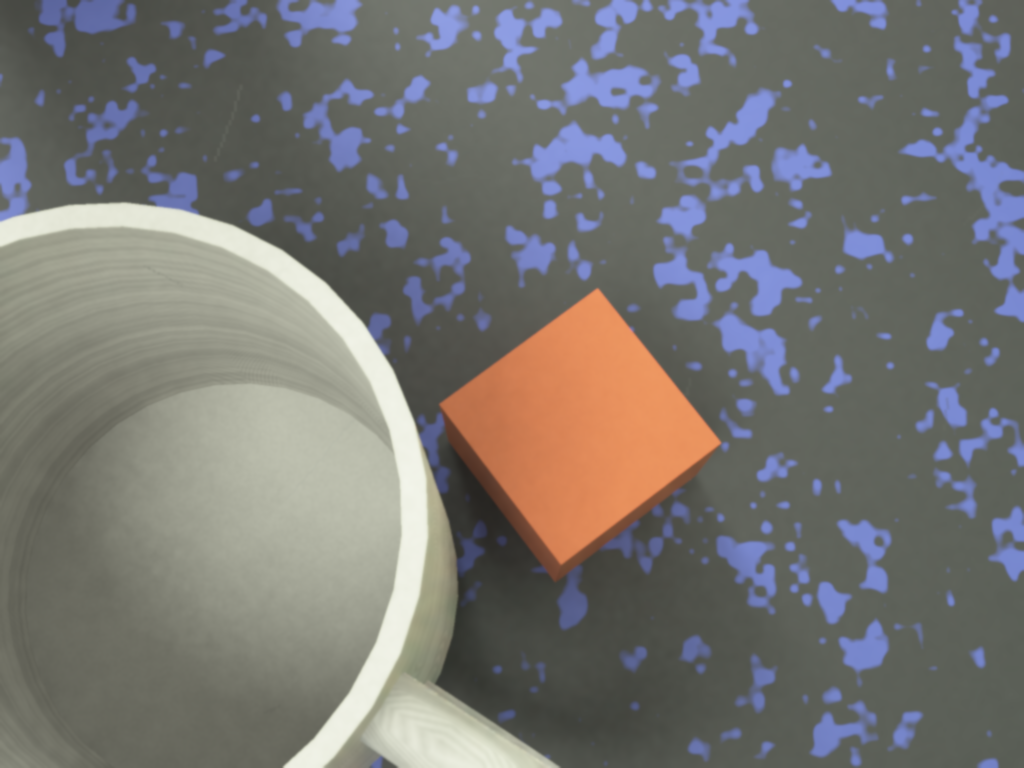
Pixel (x=797, y=421) lies at roughly ten inches from the camera.
In this photo, of pixel (x=881, y=359) and the cube at (x=577, y=434), the more distant one is pixel (x=881, y=359).
The 3D distance between the cube at (x=577, y=434) and pixel (x=414, y=526) comes to three inches.
Pixel (x=369, y=454) lies at roughly ten inches from the camera.
The 3D distance between pixel (x=369, y=454) and pixel (x=297, y=707) comes to two inches.
Between pixel (x=297, y=707) and pixel (x=414, y=526), the one lying at greater depth is pixel (x=297, y=707).
The depth at pixel (x=540, y=181) is eleven inches.
